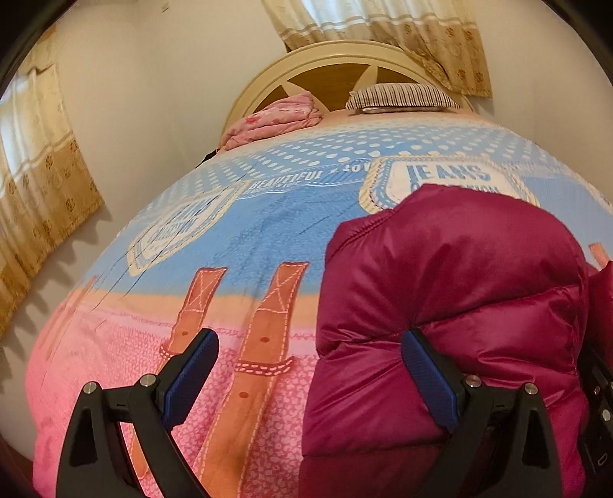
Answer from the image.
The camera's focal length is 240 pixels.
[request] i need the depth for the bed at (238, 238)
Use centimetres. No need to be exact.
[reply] 34
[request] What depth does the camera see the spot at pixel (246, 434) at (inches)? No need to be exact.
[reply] 5
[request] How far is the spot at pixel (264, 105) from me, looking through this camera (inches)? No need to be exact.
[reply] 54
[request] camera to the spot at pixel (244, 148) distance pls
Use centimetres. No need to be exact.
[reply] 102
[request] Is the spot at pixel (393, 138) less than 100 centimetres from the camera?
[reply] yes
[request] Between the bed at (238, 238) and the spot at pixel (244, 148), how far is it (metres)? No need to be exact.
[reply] 0.88
